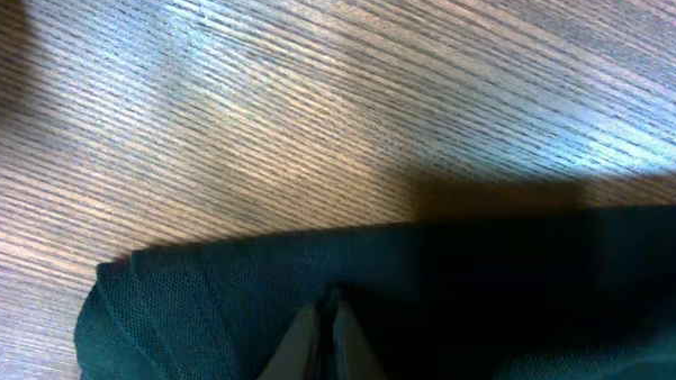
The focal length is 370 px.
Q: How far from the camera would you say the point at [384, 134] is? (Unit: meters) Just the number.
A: 0.113
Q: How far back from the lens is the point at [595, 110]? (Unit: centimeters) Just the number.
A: 11.4
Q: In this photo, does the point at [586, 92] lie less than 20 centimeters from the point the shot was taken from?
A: Yes.
